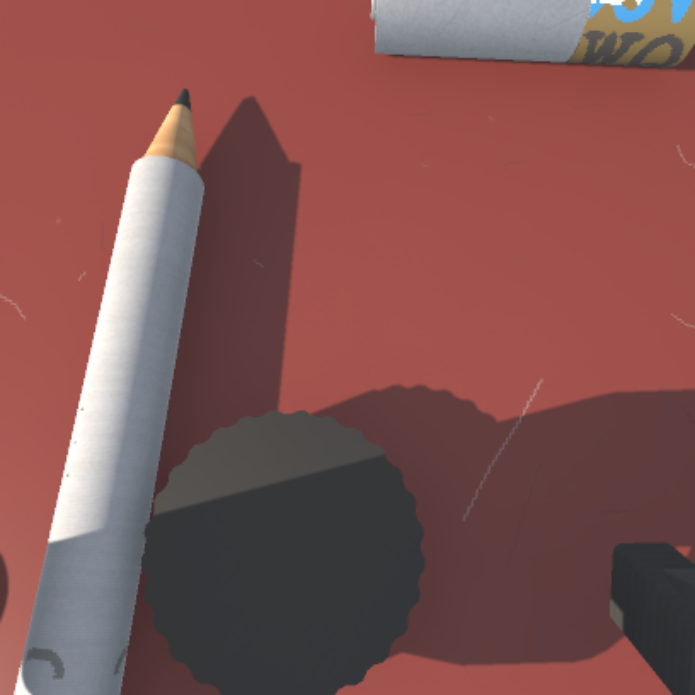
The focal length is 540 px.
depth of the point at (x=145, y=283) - 98 mm
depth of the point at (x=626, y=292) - 114 mm
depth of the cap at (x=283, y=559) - 82 mm
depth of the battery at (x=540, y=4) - 121 mm
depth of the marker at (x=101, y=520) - 82 mm
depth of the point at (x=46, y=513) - 96 mm
